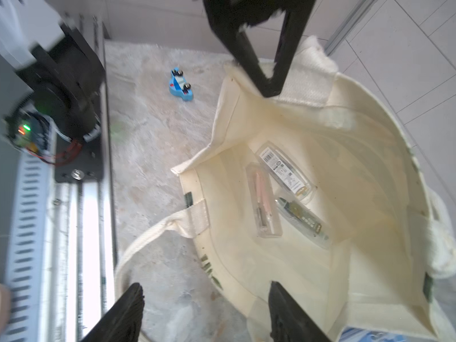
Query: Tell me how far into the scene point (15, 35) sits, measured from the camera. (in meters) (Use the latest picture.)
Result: 0.17
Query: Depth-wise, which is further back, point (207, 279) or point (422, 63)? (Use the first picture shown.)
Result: point (422, 63)
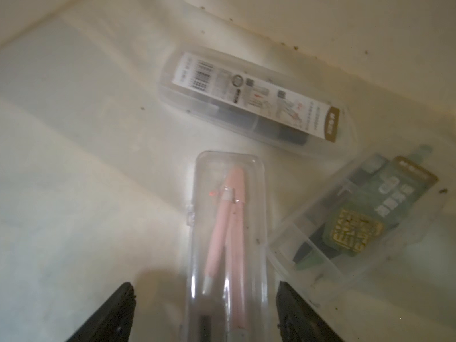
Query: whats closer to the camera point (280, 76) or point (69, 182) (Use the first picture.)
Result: point (280, 76)
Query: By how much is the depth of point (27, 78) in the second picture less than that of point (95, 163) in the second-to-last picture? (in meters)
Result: 0.20
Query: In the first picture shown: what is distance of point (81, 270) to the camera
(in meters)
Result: 0.25
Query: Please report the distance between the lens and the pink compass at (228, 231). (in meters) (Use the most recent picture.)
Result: 0.12
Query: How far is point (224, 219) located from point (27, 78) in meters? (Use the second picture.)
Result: 0.16
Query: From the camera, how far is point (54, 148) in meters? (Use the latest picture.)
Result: 0.10
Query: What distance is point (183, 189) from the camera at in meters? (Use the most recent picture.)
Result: 0.12
